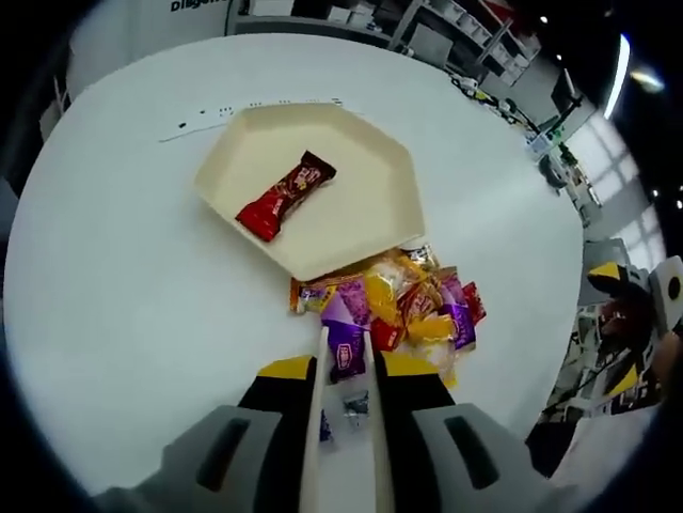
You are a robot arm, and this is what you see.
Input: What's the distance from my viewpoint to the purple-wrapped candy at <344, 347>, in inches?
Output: 5.5 in
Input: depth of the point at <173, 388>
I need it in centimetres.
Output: 10.4 cm
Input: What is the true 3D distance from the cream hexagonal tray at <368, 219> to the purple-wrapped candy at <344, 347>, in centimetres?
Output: 11.8 cm
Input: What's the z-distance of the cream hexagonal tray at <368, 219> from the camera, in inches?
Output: 8.2 in
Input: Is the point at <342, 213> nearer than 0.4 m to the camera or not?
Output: Yes
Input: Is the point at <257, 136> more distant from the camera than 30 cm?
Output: No
